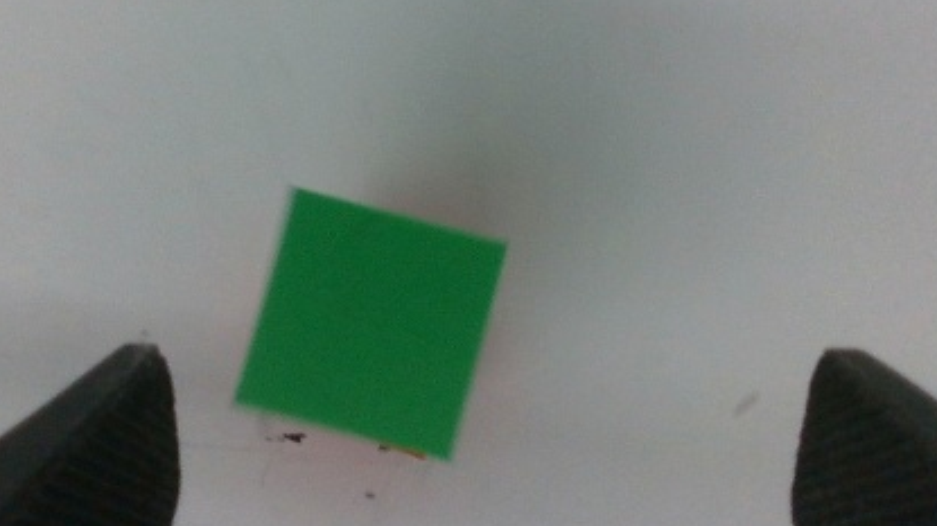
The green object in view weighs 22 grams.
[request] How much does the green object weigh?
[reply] 22 grams
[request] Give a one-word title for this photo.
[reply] Block
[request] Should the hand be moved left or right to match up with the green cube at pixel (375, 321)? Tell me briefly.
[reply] Left for the green cube at pixel (375, 321).
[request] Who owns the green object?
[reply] I can't tell from the photo who owns it.
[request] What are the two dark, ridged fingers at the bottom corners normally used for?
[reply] Gripping and holding objects
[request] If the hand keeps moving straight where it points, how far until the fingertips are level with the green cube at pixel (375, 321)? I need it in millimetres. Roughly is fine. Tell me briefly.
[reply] 77 mm.
